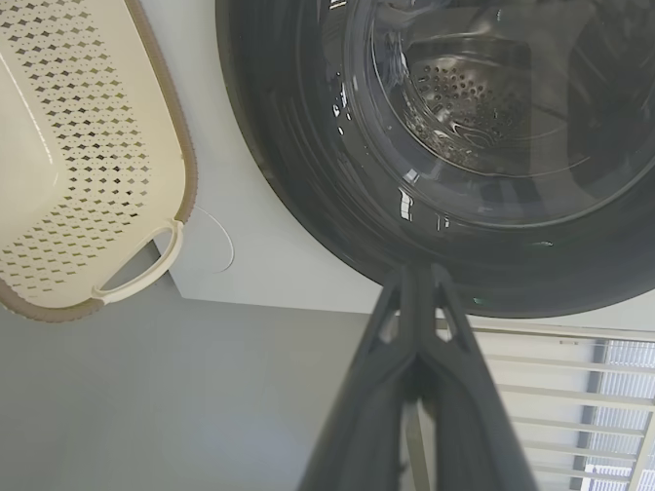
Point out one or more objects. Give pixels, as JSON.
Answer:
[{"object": "drum", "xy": [460, 106]}]

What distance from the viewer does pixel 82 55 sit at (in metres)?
0.448

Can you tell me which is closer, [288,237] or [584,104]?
[584,104]

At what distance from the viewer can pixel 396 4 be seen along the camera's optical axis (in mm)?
361

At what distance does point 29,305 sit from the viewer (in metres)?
0.368

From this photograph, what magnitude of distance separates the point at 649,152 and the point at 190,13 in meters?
0.401

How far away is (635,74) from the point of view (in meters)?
0.322

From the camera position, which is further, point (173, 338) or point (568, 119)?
point (173, 338)

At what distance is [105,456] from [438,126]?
0.506 metres

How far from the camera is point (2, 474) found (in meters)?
0.488

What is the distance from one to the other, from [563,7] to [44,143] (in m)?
0.486

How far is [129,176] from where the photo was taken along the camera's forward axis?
507 millimetres

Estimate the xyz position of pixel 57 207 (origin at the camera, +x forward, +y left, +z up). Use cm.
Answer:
(51.8, 25.6, 3.8)

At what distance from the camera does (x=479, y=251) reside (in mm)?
440

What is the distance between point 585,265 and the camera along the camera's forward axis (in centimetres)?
40.1

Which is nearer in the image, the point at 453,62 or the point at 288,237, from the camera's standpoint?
the point at 453,62

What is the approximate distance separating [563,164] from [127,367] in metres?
0.529

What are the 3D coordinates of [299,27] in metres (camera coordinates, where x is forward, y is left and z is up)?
(0.363, 0.022, 0.166)
